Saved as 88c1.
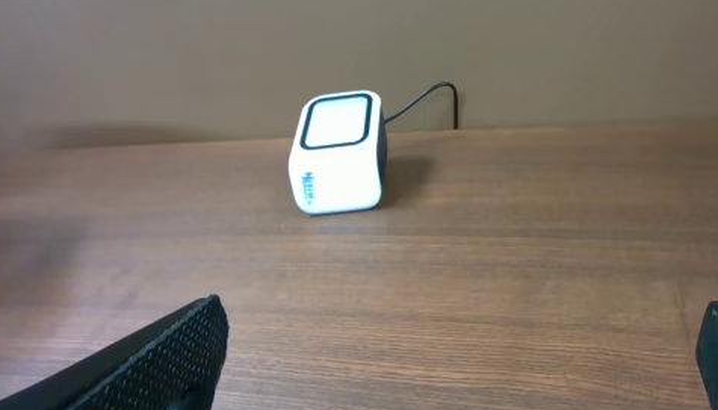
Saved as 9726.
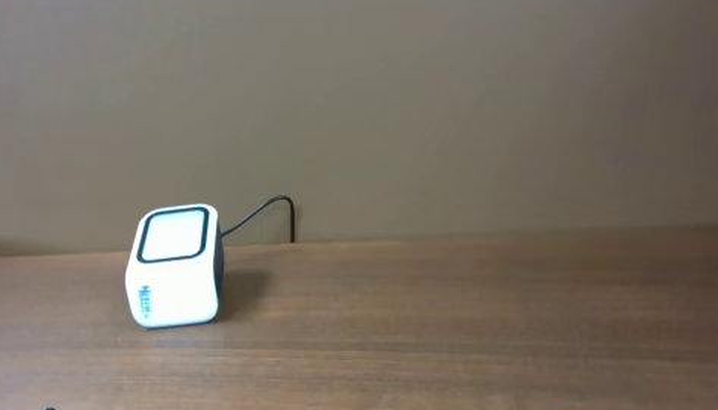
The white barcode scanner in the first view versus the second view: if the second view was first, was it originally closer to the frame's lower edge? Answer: Yes
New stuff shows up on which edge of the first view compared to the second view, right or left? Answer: Left
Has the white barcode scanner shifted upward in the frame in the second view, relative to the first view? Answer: No
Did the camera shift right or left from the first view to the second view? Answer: Right
